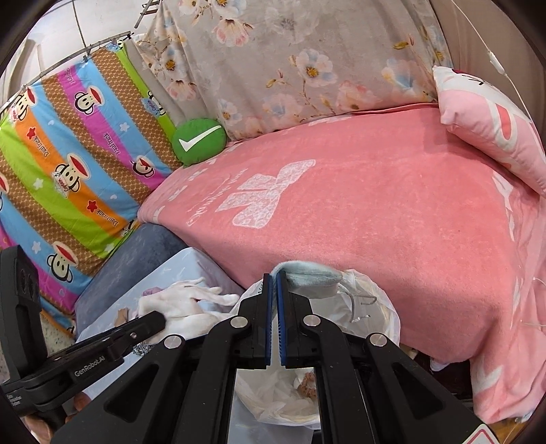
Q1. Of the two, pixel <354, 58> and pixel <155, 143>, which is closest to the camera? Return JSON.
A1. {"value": "pixel <354, 58>"}

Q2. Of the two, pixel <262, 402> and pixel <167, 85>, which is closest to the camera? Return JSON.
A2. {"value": "pixel <262, 402>"}

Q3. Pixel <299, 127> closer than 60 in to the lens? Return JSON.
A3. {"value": true}

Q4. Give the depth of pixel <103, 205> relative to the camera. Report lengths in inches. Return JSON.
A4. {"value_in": 33.8}

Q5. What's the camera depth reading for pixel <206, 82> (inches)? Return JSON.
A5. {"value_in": 35.3}

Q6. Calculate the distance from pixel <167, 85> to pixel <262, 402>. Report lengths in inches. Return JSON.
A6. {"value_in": 57.5}

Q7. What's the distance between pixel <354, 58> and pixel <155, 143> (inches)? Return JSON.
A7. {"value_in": 45.5}

